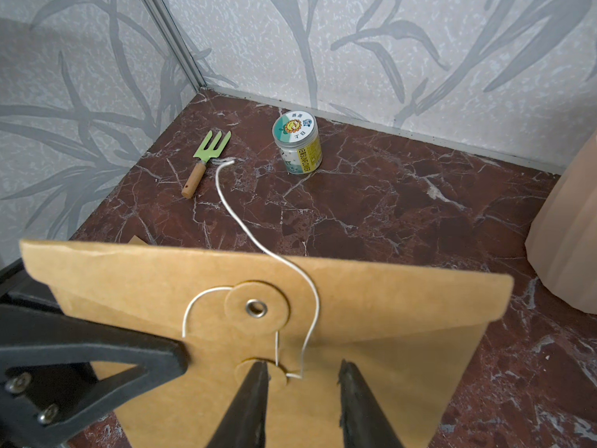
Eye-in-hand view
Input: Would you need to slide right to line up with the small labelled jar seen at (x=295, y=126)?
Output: No.
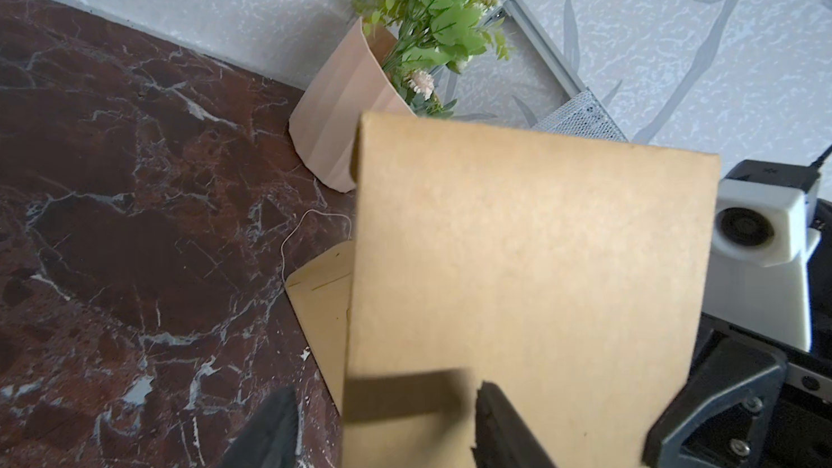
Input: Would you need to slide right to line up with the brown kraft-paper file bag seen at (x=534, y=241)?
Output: Yes.
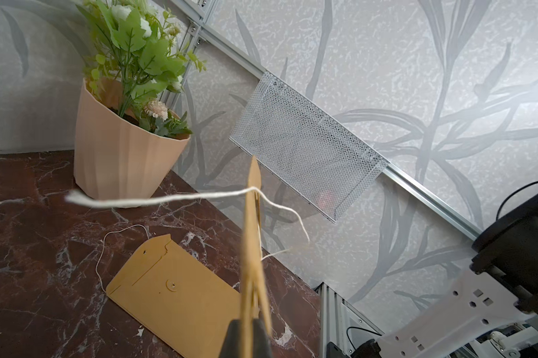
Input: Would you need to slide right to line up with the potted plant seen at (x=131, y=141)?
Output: No.
